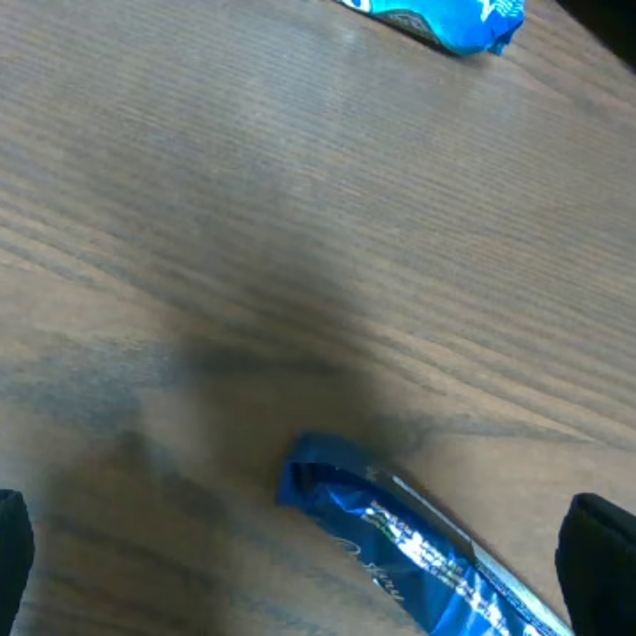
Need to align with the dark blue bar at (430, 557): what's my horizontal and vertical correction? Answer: The alignment correction needed for the dark blue bar at (430, 557) in the gripper's frame is 1.7 in right and 2.7 in down.
